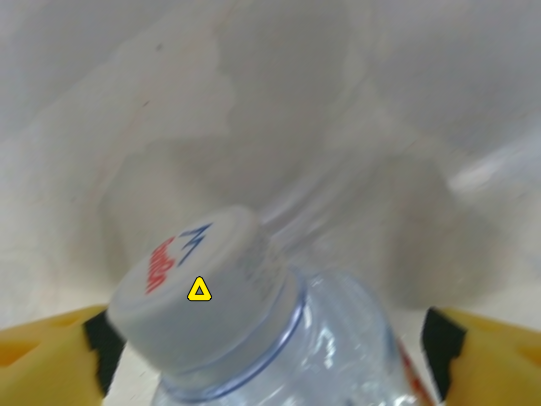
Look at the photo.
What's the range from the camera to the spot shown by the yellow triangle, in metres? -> 0.070
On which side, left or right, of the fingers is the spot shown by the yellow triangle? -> left
